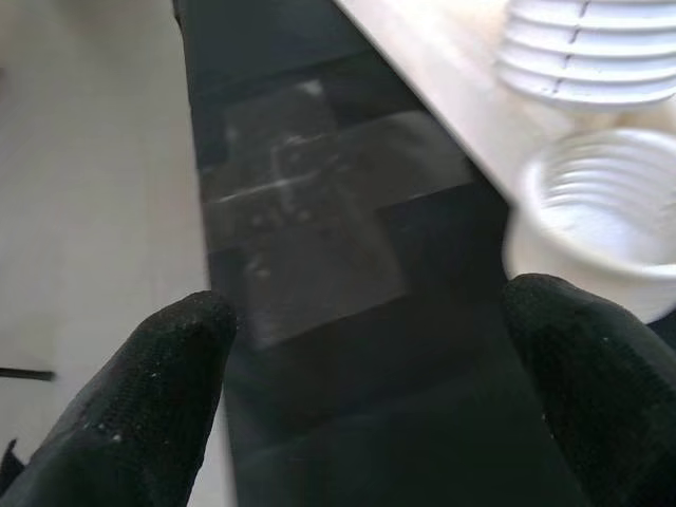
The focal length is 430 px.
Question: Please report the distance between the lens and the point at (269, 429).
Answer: about 19.3 cm

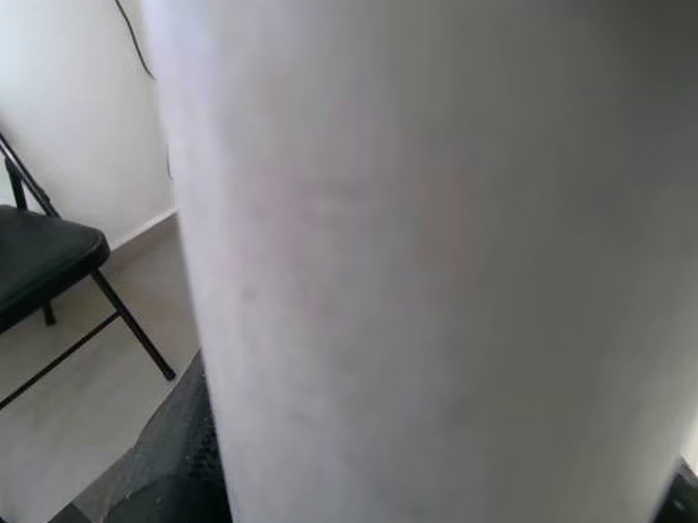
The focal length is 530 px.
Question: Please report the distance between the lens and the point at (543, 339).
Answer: about 5.7 cm

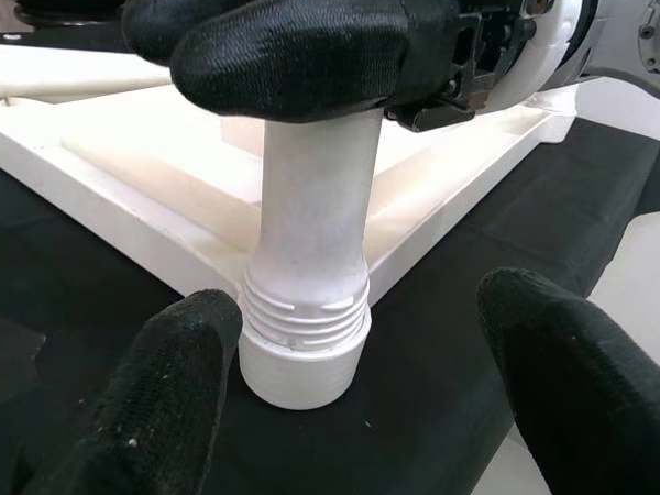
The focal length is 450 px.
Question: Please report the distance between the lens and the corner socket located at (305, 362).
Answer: about 17.7 cm

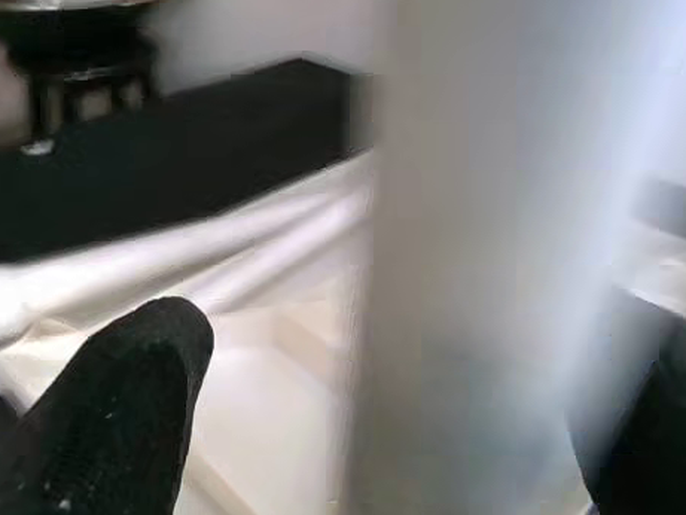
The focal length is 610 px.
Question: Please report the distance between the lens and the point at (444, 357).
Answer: about 6.9 cm

